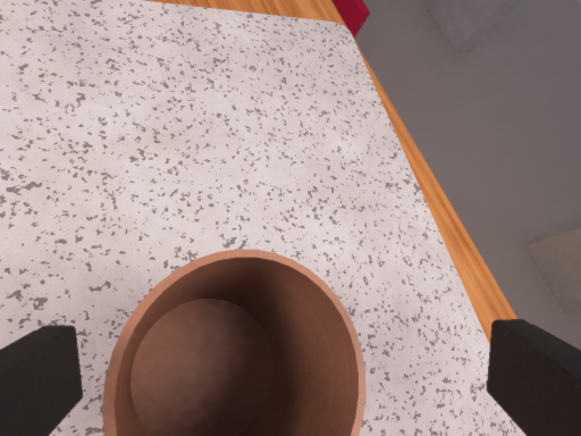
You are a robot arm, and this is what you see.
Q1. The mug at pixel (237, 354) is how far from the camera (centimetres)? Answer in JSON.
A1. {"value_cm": 20.3}

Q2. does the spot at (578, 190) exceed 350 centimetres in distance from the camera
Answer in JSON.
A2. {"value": false}

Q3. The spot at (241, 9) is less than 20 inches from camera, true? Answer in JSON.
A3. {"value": true}

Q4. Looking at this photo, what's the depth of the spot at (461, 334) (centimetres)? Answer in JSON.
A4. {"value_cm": 27.5}

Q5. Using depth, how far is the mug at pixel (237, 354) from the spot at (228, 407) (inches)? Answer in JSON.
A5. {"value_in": 1.1}

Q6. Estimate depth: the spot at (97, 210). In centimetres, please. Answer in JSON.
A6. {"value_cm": 20.8}

